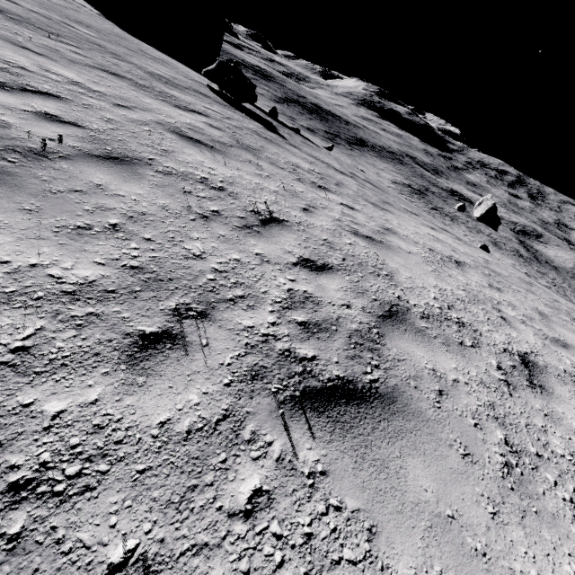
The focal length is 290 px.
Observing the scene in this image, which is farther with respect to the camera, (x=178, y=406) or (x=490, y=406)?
(x=490, y=406)

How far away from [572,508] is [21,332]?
13.3 ft

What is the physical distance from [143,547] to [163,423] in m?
0.51

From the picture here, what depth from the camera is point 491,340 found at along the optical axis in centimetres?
413

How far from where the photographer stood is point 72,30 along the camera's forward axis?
992 cm

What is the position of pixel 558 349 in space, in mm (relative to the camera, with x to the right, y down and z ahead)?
(4766, 1099, 5059)

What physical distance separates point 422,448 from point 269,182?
5.19 m

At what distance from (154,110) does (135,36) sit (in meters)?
17.1

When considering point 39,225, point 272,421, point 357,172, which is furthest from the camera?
point 357,172

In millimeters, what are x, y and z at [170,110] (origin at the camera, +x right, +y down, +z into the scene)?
(-2831, -4284, 6941)

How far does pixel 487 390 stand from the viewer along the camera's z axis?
306 cm

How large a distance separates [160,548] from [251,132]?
32.3 ft

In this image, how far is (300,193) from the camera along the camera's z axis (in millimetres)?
6242

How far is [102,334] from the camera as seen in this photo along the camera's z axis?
1.84 metres

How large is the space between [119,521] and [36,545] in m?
0.27

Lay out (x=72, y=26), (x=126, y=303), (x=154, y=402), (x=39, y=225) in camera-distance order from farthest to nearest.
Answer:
(x=72, y=26)
(x=39, y=225)
(x=126, y=303)
(x=154, y=402)

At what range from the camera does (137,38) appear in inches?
683

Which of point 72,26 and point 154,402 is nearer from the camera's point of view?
point 154,402

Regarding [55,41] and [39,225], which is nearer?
[39,225]

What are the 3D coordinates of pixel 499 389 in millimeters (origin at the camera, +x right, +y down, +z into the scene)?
(2333, 1124, 3170)

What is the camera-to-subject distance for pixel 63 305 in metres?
1.89

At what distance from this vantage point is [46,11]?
10.6 meters

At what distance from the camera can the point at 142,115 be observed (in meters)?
5.65
